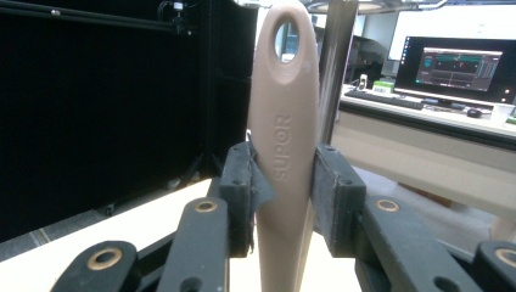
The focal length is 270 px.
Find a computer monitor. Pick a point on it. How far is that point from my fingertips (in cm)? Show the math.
Where the fingertips would meet: at (278, 161), depth ≈ 11.2 cm
Computer monitor: at (455, 69), depth ≈ 151.7 cm
Ahead = object depth - fingertip depth = 151.7 - 11.2 = 140.5 cm
Right of the fingertips ≈ 113.7 cm
Down from the fingertips ≈ -44.6 cm
Distance = sqrt(ahead^2 + right^2 + down^2) = sqrt(140.5^2 + 113.7^2 + (-44.6)^2) = 186.2 cm
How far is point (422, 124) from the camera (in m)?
1.24
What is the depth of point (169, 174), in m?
1.59
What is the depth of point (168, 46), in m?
1.30
